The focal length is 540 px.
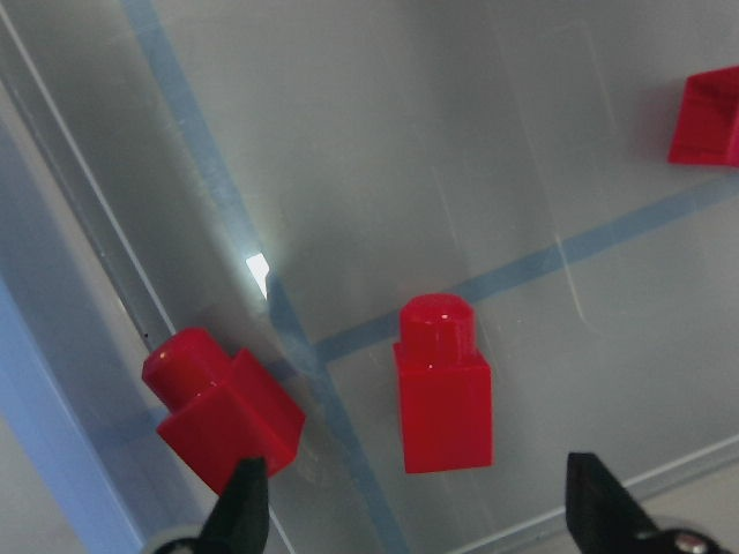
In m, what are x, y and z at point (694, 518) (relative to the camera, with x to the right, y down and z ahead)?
(0.157, 0.121, 0.268)

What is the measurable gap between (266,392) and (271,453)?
0.025 metres

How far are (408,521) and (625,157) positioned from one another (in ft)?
0.632

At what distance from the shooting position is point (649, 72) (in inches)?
8.39

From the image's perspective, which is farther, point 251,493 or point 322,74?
point 322,74

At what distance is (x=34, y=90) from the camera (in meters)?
0.206

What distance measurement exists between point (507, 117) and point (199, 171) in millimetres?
125

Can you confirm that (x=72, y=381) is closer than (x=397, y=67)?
No

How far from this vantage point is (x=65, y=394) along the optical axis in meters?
0.239

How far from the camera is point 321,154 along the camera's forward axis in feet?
0.710

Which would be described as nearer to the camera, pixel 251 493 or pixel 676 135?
pixel 251 493

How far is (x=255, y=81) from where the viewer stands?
208 mm

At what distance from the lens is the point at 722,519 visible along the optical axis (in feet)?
0.882

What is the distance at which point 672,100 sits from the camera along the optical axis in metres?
0.217

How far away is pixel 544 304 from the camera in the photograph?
0.774 feet

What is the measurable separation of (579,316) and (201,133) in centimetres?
17.7

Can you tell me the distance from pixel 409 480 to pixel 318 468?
43 millimetres

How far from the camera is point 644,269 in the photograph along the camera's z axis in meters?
0.234

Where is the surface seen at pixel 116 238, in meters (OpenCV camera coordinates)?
(-0.108, -0.015, 0.222)

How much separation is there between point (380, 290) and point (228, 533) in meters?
0.135

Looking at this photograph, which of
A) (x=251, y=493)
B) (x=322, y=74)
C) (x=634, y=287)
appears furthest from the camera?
(x=634, y=287)

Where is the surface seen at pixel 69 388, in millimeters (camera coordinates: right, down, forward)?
(-137, 50, 238)

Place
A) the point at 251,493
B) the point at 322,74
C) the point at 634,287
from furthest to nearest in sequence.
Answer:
the point at 634,287 > the point at 322,74 > the point at 251,493
